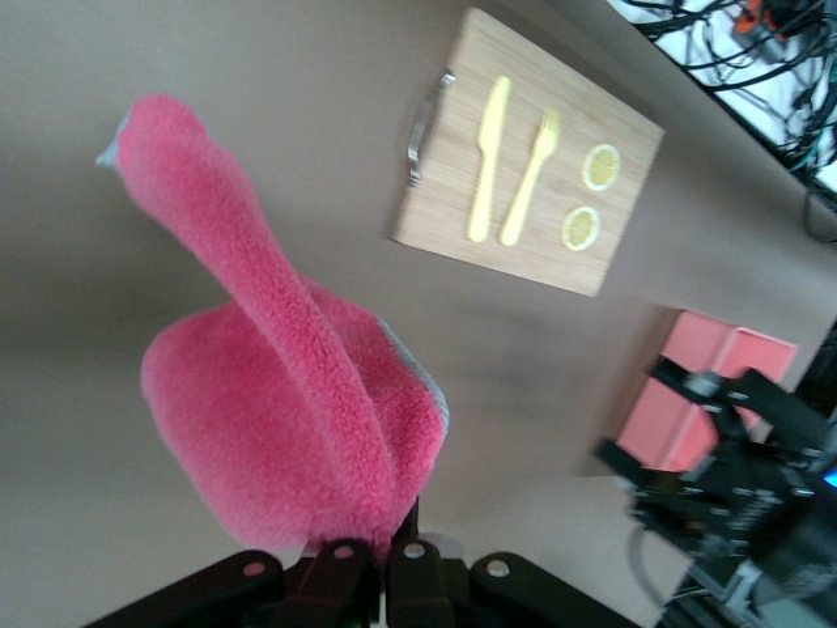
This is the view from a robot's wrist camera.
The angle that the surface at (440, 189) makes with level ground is 3°.
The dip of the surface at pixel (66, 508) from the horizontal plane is 0°.
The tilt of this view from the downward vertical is 33°.
